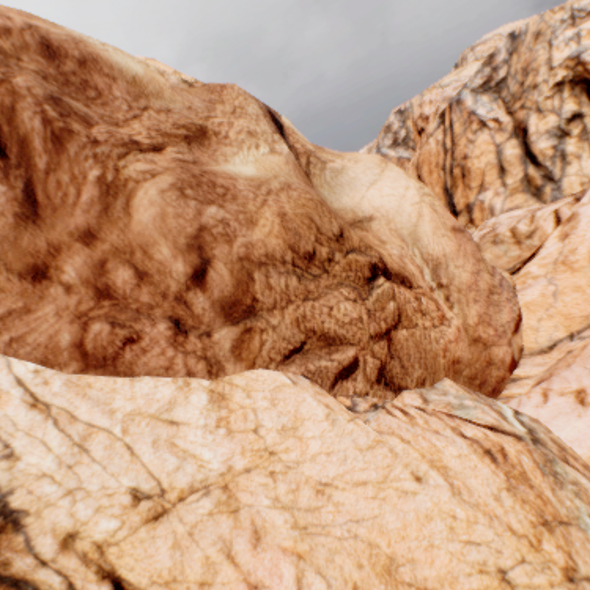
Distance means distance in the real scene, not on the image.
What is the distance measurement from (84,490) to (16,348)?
2.45m

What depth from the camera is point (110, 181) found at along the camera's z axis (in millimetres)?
8392

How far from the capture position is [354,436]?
7.62m

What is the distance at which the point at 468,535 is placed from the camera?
6.52 metres

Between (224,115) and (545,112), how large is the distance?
22.1m

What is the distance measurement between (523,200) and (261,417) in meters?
24.9

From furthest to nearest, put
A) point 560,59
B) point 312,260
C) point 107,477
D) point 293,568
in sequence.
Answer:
point 560,59 > point 312,260 > point 107,477 > point 293,568

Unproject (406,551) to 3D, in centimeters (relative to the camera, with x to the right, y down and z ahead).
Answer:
(141, 323, 624)

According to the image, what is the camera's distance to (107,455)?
644cm

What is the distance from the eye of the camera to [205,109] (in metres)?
11.4

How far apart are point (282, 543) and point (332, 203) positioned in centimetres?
847

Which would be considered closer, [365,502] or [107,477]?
[107,477]

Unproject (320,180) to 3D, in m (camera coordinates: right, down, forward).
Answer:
(0.63, -2.84, 12.57)

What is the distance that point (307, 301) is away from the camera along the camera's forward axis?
9.61 meters

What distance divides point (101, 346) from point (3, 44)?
5.71 m

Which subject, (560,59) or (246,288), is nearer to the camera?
(246,288)

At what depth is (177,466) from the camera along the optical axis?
675 centimetres

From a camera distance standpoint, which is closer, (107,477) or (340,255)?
(107,477)

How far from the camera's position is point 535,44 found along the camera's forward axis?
28525mm

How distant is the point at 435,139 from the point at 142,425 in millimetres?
34005

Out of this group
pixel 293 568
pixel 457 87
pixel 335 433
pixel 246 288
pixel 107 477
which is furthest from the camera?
pixel 457 87

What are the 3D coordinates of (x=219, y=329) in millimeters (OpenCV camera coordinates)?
(-1272, 591, 8511)

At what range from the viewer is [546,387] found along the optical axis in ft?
40.0
